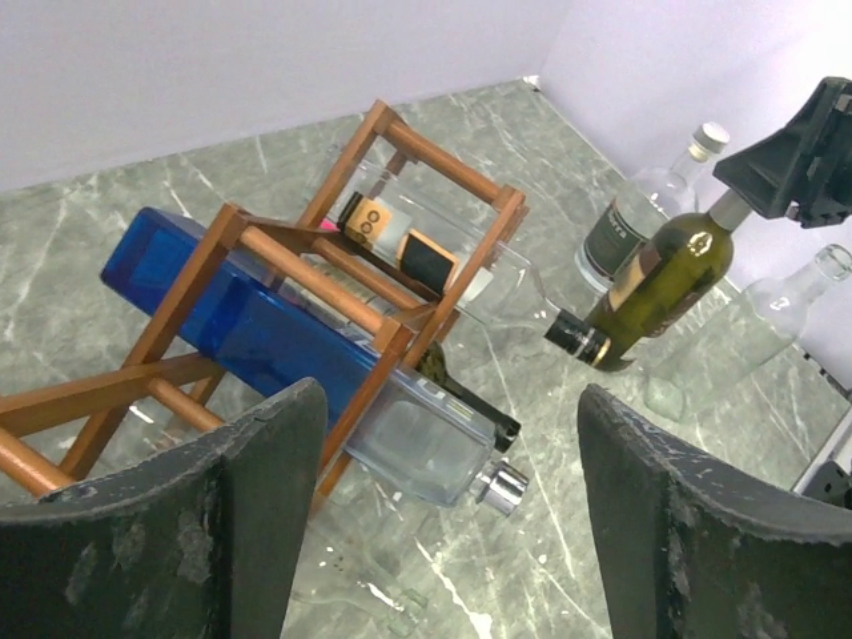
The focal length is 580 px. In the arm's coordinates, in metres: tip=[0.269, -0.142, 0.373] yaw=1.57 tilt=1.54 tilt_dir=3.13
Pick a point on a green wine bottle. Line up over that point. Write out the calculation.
Green wine bottle: at (680, 262)
Going straight down, the gripper lands at: (308, 625)
Error right in the picture ≈ 0.264 m
Error up in the picture ≈ 0.287 m
Picture right, in the arm's axes = (cos(yaw), sin(yaw)) = (cos(1.57), sin(1.57)) = (0.001, 1.000)
Picture up, in the arm's axes = (-sin(yaw), cos(yaw)) = (-1.000, 0.001)
Move = error right * picture right + error up * picture up = 0.264 * (0.001, 1.000) + 0.287 * (-1.000, 0.001) = (-0.287, 0.264) m
New position = tip + move = (0.269, -0.142) + (-0.287, 0.264) = (-0.018, 0.122) m
Distance to move = sqrt((-0.287)^2 + 0.264^2) = 0.390 m
Lined up before the move (within 0.02 m)? 0.390 >= 0.02, so no
